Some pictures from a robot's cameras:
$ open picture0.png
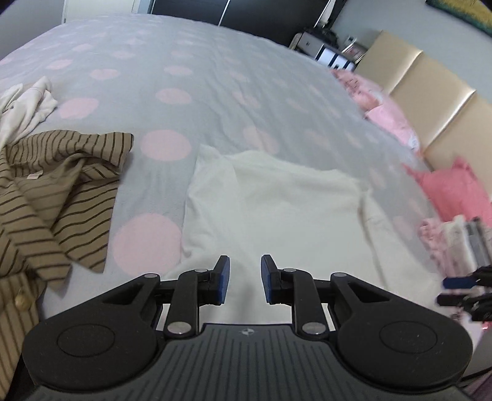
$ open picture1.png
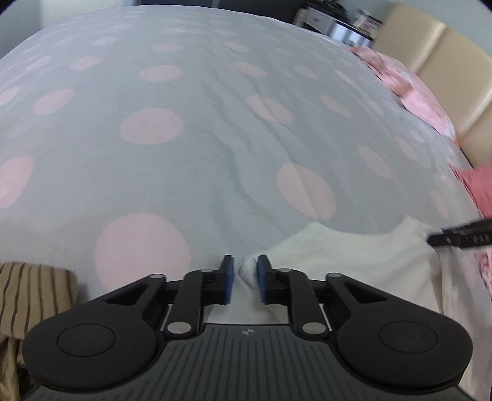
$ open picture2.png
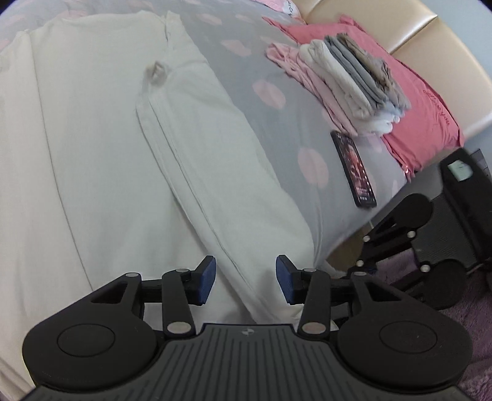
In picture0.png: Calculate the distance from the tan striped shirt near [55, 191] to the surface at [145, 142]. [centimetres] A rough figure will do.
15 cm
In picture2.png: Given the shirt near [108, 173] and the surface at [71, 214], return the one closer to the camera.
The surface at [71, 214]
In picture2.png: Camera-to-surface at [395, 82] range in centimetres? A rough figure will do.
45 cm
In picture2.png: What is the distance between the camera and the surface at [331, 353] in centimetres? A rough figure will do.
5 cm
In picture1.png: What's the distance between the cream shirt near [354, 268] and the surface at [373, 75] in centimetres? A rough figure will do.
94 cm
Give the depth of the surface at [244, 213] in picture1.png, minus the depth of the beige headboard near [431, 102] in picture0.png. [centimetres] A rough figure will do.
-68 cm
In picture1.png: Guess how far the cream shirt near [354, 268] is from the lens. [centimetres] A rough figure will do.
19 cm
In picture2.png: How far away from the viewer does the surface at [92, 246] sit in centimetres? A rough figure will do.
14 cm
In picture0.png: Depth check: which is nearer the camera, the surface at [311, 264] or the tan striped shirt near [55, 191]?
The tan striped shirt near [55, 191]
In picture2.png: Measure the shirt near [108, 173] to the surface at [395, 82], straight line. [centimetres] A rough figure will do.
65 cm
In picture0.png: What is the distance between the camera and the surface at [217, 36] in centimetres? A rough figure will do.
83 cm
